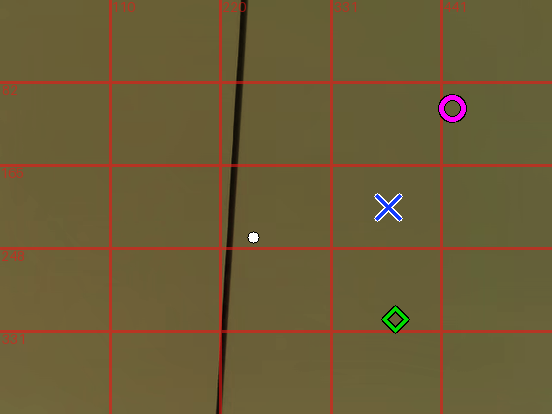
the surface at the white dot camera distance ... 0.318 m.
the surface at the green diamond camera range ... 0.340 m.
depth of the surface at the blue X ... 0.323 m.
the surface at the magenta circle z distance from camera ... 0.315 m.
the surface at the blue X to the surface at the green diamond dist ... 0.075 m.
